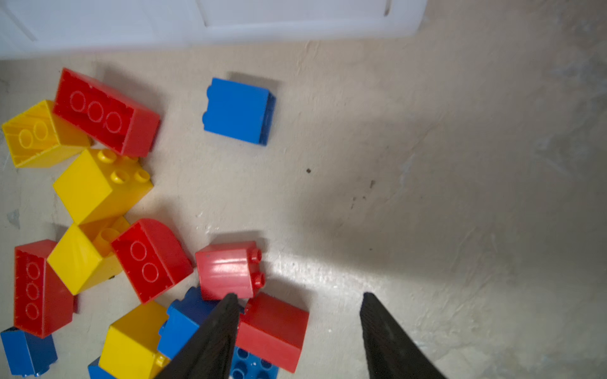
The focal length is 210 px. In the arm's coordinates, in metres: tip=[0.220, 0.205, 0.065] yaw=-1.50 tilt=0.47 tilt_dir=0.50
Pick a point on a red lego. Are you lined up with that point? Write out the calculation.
Red lego: at (102, 112)
Going straight down, the gripper lands at: (314, 260)
Error right in the image ≈ -0.144 m
Error up in the image ≈ 0.096 m
Image right, in the arm's axes = (cos(yaw), sin(yaw)) = (cos(-1.50), sin(-1.50)) = (0.071, -0.997)
Image up, in the arm's axes = (-sin(yaw), cos(yaw)) = (0.997, 0.071)
Move = error right * image right + error up * image up = -0.144 * (0.071, -0.997) + 0.096 * (0.997, 0.071) = (0.085, 0.150) m
Target = tip + move = (0.220, 0.205) + (0.085, 0.150) = (0.305, 0.355) m
Length of the move = sqrt(0.085^2 + 0.150^2) = 0.172 m
Lined up (within 0.02 m)? 0.172 >= 0.02, so no
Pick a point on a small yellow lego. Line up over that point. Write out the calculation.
Small yellow lego: at (131, 358)
Going straight down, the gripper lands at: (314, 260)
Error right in the image ≈ -0.122 m
Error up in the image ≈ -0.061 m
Image right, in the arm's axes = (cos(yaw), sin(yaw)) = (cos(-1.50), sin(-1.50)) = (0.071, -0.997)
Image up, in the arm's axes = (-sin(yaw), cos(yaw)) = (0.997, 0.071)
Move = error right * image right + error up * image up = -0.122 * (0.071, -0.997) + (-0.061) * (0.997, 0.071) = (-0.069, 0.117) m
Target = tip + move = (0.220, 0.205) + (-0.069, 0.117) = (0.151, 0.322) m
Length of the move = sqrt((-0.069)^2 + 0.117^2) = 0.136 m
Lined up to begin with (within 0.02 m)? 0.136 >= 0.02, so no
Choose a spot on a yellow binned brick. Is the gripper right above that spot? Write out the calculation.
Yellow binned brick: at (83, 261)
Going straight down, the gripper lands at: (314, 260)
Error right in the image ≈ -0.155 m
Error up in the image ≈ 0.001 m
Image right, in the arm's axes = (cos(yaw), sin(yaw)) = (cos(-1.50), sin(-1.50)) = (0.071, -0.997)
Image up, in the arm's axes = (-sin(yaw), cos(yaw)) = (0.997, 0.071)
Move = error right * image right + error up * image up = -0.155 * (0.071, -0.997) + 0.001 * (0.997, 0.071) = (-0.010, 0.155) m
Target = tip + move = (0.220, 0.205) + (-0.010, 0.155) = (0.210, 0.360) m
Length of the move = sqrt((-0.010)^2 + 0.155^2) = 0.155 m
Lined up (within 0.02 m)? 0.155 >= 0.02, so no
